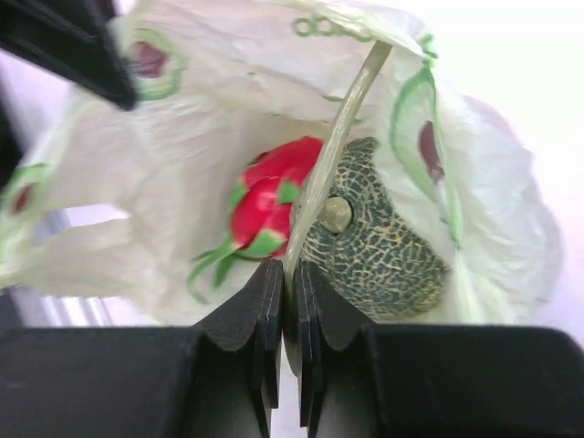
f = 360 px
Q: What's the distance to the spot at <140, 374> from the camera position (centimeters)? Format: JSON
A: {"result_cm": 2.9}
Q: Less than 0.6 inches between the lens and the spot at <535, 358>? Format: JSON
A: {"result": false}
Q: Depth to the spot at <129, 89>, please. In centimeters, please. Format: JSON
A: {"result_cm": 20.8}
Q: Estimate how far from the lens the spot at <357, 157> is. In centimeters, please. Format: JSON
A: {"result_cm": 19.9}
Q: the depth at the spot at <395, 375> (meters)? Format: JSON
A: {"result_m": 0.029}
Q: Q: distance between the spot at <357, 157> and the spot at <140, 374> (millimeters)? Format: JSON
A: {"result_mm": 183}
